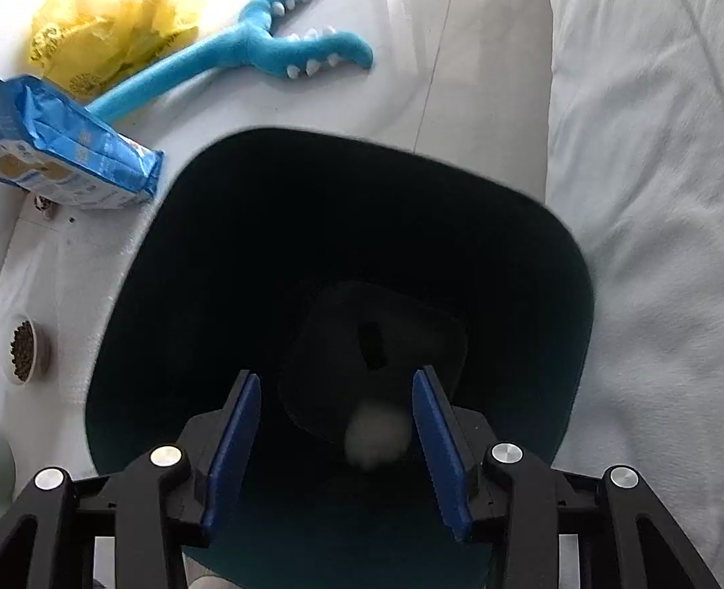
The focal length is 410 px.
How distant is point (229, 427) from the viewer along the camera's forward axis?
0.091 metres

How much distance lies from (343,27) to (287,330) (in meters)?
0.472

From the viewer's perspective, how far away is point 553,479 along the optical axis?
69mm

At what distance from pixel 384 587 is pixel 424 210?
20.3 cm

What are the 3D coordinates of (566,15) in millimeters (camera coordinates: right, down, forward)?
(157, -202, 223)

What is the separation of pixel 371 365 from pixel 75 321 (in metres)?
0.452

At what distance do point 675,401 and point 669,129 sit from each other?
0.091 meters

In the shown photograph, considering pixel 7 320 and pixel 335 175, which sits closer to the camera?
pixel 335 175

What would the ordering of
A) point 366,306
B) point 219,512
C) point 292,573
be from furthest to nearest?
point 366,306 > point 292,573 > point 219,512

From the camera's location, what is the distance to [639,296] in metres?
0.117

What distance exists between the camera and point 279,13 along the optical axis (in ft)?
1.797

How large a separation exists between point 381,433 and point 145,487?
13.93 inches

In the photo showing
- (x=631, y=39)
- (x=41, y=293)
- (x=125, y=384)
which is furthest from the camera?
(x=41, y=293)

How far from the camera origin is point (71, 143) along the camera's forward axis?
0.359m

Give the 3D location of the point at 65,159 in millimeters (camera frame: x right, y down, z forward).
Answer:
(-326, -145, 346)

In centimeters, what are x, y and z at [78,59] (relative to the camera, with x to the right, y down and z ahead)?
(-46.8, -38.7, 47.5)

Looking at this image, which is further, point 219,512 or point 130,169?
point 130,169

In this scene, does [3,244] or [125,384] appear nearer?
[125,384]

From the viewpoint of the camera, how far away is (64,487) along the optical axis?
0.060 metres

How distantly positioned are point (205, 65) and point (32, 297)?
0.489 m

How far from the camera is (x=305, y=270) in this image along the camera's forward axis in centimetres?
38.0

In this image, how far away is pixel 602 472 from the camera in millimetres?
107

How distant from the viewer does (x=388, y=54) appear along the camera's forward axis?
1.706 feet
